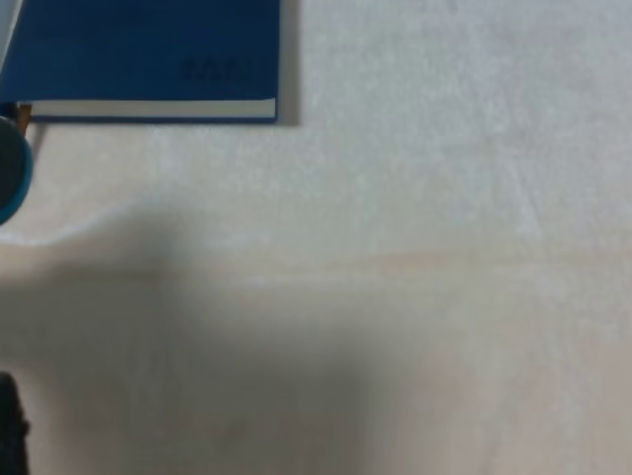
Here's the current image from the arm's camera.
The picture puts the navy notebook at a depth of 52.0cm.
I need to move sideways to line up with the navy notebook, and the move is 10.7cm to the left.
